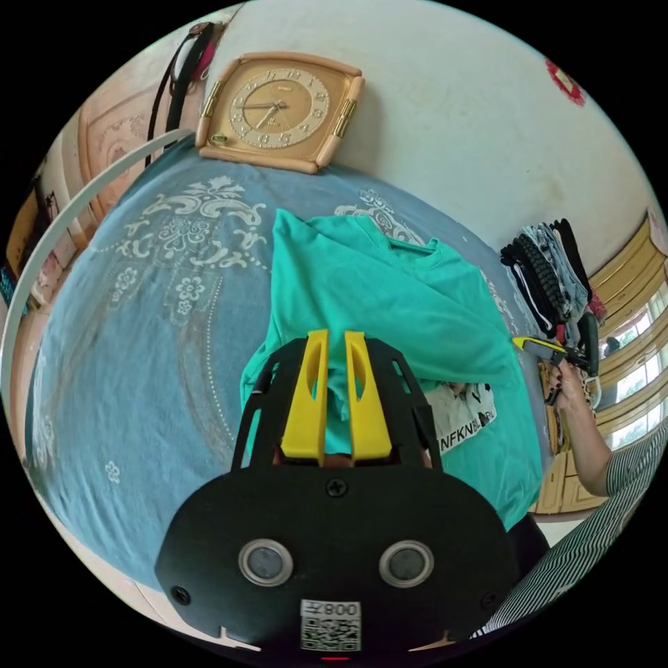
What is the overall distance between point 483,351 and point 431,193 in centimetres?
73.4

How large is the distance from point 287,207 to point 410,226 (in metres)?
0.375

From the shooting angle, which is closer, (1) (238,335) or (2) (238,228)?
(1) (238,335)

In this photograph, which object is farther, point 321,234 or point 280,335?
point 321,234

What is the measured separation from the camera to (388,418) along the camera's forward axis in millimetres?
72

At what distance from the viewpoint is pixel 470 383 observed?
1.107 feet

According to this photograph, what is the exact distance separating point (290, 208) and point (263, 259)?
17.7 centimetres

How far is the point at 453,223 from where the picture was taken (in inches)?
27.70

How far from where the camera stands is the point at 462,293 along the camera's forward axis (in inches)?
17.61

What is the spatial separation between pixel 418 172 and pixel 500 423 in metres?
0.918

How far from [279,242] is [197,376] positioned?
0.792 ft

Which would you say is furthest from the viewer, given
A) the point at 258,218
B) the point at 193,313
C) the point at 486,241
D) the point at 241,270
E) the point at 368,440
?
the point at 486,241

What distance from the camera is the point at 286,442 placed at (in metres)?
0.063

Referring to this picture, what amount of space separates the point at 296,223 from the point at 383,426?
0.370 m

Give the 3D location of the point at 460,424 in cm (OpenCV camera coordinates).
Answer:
(22.3, 15.5, 29.0)

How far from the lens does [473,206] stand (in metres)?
0.673

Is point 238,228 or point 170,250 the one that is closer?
point 170,250

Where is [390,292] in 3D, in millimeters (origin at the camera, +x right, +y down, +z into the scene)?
(93, -82, 335)

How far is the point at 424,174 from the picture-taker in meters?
0.588

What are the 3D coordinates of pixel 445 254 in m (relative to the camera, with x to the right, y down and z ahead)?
(0.316, -0.247, 0.488)

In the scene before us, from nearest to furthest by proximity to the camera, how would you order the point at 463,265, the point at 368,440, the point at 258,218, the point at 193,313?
the point at 368,440 → the point at 193,313 → the point at 258,218 → the point at 463,265

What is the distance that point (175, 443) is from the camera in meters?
0.155

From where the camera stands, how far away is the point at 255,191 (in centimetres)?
36.1
